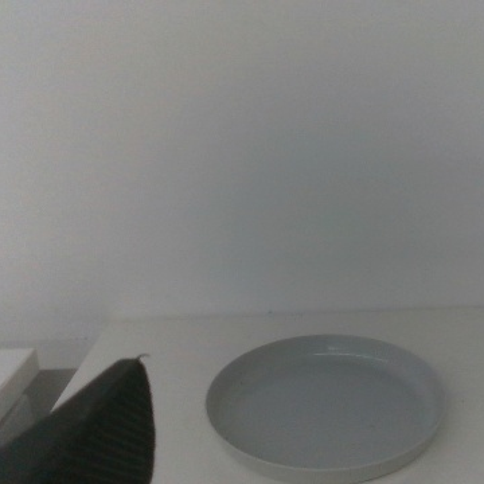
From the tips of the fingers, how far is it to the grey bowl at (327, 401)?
around 38.0 centimetres
